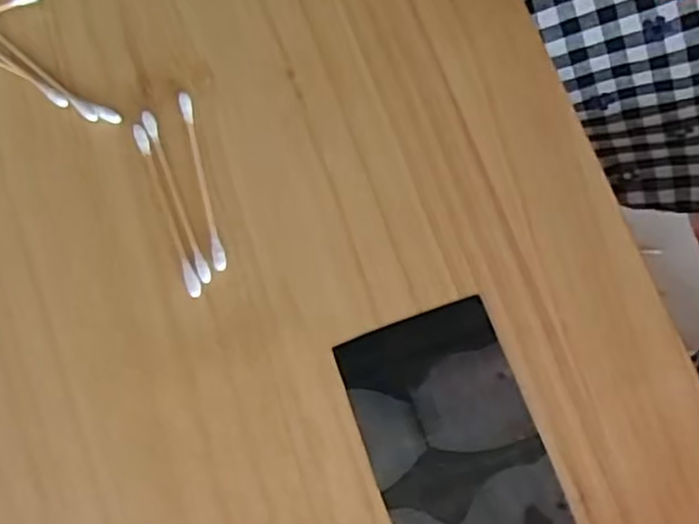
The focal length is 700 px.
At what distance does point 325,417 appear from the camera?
10.13 inches

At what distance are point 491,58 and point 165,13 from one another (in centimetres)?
13.4

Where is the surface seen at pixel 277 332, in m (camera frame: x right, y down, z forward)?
(-0.027, 0.027, 0.260)

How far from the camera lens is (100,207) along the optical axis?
26.3 cm

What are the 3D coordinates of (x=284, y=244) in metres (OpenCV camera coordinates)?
(-0.025, -0.007, 0.265)

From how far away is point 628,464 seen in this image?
0.26m

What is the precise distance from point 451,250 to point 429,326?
0.100 ft

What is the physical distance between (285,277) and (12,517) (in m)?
0.13

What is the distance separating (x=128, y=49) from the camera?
278 mm

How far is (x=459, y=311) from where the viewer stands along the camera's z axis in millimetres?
267

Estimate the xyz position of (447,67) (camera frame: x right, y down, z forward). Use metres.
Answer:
(0.039, -0.078, 0.282)

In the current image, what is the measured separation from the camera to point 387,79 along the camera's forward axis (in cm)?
28.0

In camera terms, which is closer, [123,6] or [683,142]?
[123,6]

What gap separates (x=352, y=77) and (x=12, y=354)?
0.555 ft

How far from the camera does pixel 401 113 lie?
277mm

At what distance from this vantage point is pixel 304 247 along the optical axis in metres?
0.27

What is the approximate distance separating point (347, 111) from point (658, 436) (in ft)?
0.56

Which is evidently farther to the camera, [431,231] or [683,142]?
[683,142]

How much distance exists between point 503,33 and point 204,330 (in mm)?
167

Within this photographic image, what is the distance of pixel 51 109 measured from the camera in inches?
10.54

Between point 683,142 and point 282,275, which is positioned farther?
point 683,142
